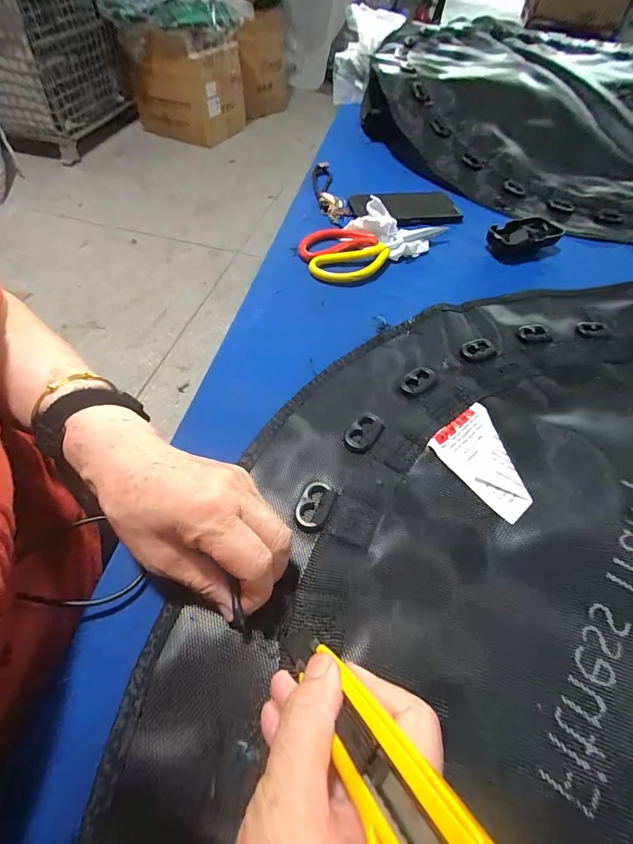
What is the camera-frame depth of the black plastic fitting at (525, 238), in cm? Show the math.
Edge pixels: (486, 246), (564, 233)
Real size parallel to the image plane ≈ 11.0 cm
Apparent size = √((564 − 486)² + (246 − 233)²) = 79 px
Focal length ≈ 380 px
Distance from the camera = focal length × real size ÷ apparent size = 380 × 11.0 ÷ 79 = 52.9 cm
